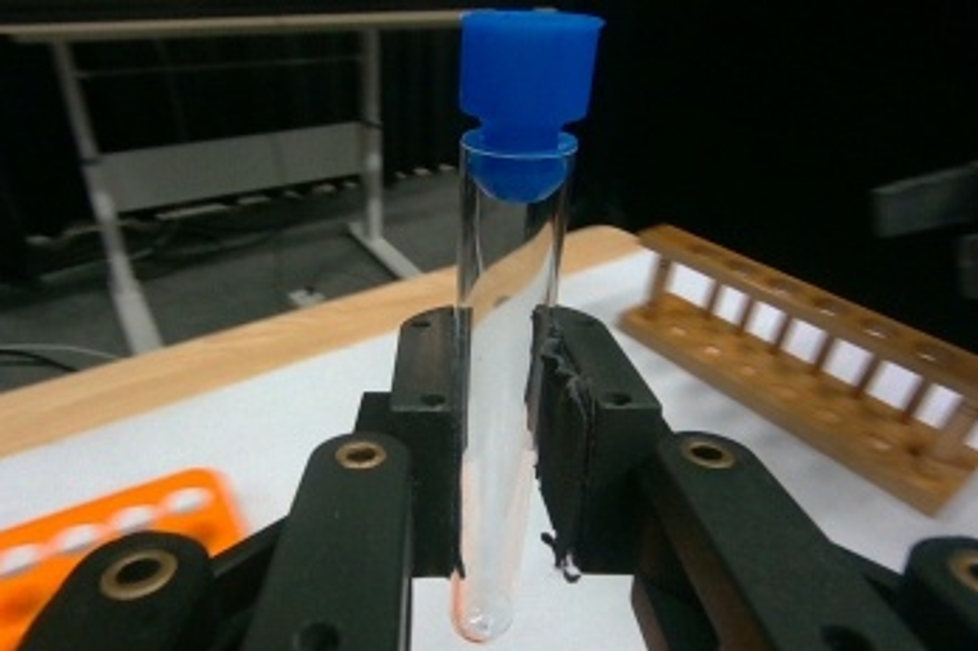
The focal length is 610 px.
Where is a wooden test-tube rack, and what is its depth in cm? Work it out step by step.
Pixel: (920, 460)
Edge pixels: (788, 429), (844, 299)
Apparent size = sqrt((844 - 788)^2 + (429 - 299)^2) = 142 px
True size: about 9.0 cm
Depth = focal length * true size / apparent size = 610 * 9.0 / 142 = 38.7 cm
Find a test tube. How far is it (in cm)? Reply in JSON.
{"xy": [520, 46], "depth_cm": 6.2}
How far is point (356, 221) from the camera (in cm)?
217.4
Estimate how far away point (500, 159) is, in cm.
7.0
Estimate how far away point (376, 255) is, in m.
1.920
